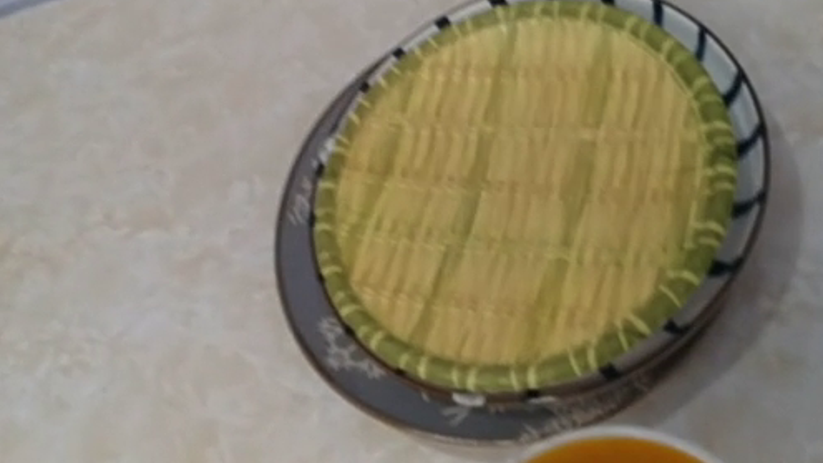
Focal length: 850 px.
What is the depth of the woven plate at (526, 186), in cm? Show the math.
True size ≈ 17.8 cm
Edge pixels: (342, 318), (706, 75)
Size in the image = √((706 - 342)² + (318 - 75)²) = 438 px
Distance = focal length · true size / size in the image = 850 · 17.8 / 438 = 34.5 cm
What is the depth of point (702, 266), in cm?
28.9
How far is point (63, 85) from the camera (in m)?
0.558
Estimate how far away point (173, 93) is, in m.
0.510
